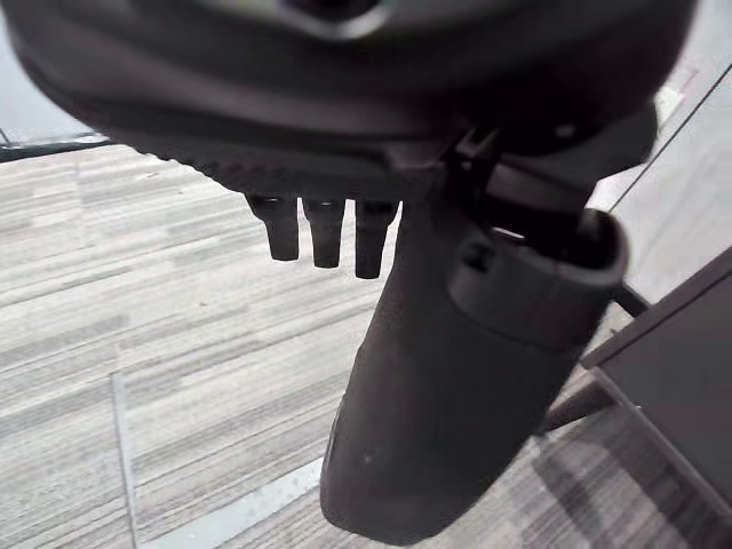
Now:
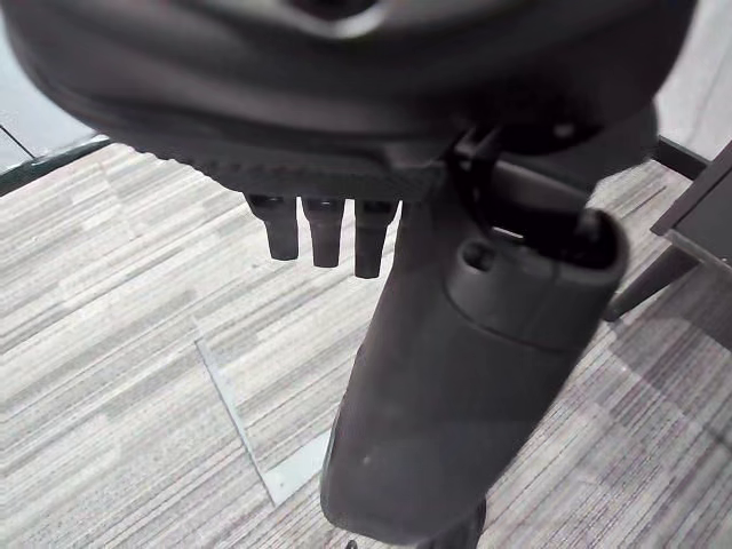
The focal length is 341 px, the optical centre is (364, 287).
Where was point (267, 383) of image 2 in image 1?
moved
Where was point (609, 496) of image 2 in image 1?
out of view
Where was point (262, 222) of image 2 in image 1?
moved
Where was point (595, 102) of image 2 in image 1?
on the gripper
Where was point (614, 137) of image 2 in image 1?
on the gripper
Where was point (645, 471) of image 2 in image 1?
out of view
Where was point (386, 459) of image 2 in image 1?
on the gripper
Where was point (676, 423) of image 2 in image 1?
out of view
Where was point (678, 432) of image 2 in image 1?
out of view
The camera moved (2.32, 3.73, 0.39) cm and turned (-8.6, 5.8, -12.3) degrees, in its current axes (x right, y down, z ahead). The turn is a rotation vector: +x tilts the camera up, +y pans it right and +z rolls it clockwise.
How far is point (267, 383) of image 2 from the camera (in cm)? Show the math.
Same point in image 1: it moved, so can't triangulate
Depth by eye ~ 8.1 cm
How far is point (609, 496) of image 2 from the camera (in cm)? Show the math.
Same point in image 1: out of view, so can't triangulate
Depth by eye ~ 53.7 cm
